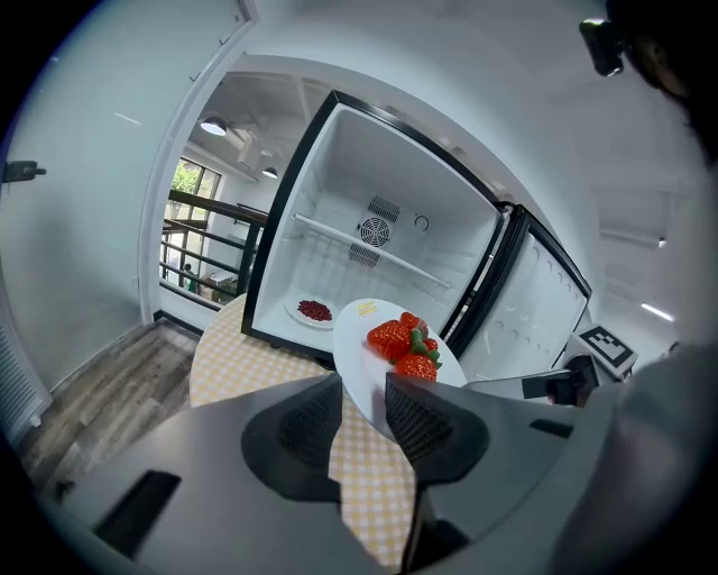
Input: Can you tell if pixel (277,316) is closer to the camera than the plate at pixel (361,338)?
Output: no
